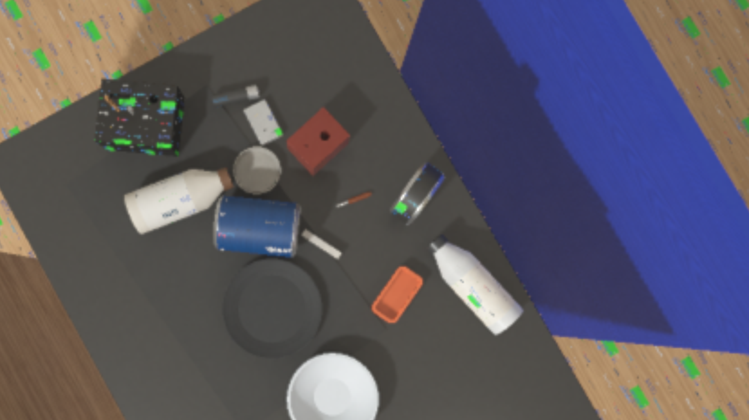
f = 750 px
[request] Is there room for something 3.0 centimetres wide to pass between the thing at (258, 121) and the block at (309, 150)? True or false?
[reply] false
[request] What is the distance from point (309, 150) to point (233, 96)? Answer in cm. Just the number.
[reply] 13.9
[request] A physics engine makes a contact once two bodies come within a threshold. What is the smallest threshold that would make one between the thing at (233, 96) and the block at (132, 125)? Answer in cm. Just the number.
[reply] 4.0
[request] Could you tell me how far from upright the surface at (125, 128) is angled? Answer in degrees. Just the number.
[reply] 90
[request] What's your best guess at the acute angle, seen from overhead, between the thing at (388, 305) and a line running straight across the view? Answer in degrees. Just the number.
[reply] 55
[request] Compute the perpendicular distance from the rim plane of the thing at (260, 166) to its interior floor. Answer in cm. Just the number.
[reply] 0.8
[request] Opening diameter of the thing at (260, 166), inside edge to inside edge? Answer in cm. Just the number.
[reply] 6.4
